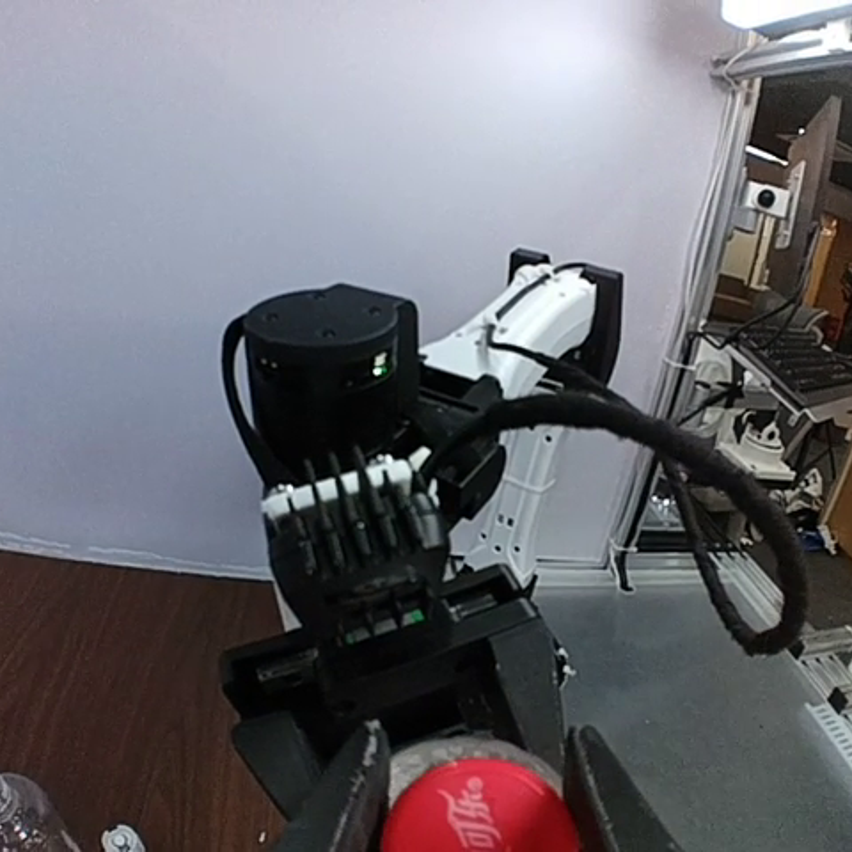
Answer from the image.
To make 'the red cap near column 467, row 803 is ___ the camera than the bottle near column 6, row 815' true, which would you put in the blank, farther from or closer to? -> Closer to
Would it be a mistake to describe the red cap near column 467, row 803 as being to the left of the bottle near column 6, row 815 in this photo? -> Yes
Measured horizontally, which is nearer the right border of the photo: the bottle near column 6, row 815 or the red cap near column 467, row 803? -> The red cap
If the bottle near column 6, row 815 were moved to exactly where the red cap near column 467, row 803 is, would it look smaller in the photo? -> No
